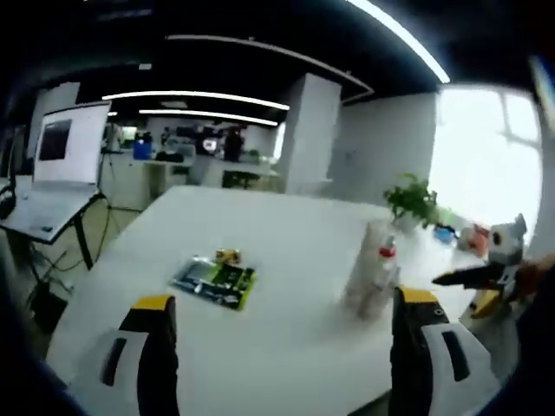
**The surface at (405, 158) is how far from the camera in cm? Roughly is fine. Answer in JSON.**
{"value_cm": 232}

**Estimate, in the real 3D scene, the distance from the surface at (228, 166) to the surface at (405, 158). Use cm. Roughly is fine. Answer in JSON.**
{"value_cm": 273}

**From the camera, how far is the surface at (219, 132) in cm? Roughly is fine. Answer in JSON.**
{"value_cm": 461}

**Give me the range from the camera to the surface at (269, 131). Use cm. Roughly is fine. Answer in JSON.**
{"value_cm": 488}

